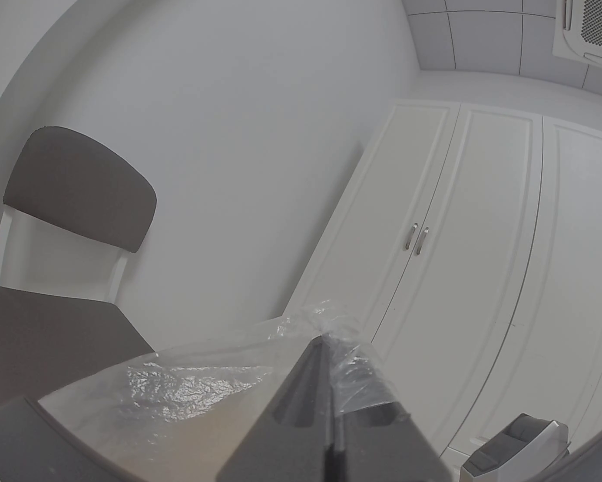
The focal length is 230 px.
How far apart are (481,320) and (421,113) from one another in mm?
954

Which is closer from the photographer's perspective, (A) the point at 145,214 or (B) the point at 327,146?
(A) the point at 145,214

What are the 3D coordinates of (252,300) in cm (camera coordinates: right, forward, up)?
(-24.8, 113.0, -29.9)

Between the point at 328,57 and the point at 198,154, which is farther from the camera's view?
the point at 328,57

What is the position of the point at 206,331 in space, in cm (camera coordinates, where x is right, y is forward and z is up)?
(-44.1, 97.8, -41.4)

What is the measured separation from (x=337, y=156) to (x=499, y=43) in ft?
5.379

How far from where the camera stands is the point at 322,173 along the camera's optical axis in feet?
3.862

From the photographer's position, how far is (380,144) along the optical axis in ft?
3.210

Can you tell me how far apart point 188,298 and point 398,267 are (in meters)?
0.821

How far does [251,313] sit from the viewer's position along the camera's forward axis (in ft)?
3.779

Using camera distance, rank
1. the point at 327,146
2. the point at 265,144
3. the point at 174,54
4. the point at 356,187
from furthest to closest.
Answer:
the point at 327,146 > the point at 356,187 > the point at 265,144 > the point at 174,54

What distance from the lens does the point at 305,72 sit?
2.817 feet

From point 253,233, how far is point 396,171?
687 millimetres

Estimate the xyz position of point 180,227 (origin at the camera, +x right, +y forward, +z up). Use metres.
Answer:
(-0.426, 0.756, 0.044)

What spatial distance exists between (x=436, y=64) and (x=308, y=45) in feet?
5.025

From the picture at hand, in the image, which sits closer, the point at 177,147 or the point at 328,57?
the point at 177,147

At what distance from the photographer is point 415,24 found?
47.54 inches

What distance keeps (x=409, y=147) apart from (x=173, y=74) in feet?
3.131

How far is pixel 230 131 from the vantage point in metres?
0.756

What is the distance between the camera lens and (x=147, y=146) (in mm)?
584

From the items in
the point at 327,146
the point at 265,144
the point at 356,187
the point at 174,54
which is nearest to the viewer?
the point at 174,54

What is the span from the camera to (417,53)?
1459 millimetres

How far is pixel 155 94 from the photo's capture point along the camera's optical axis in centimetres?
53.6
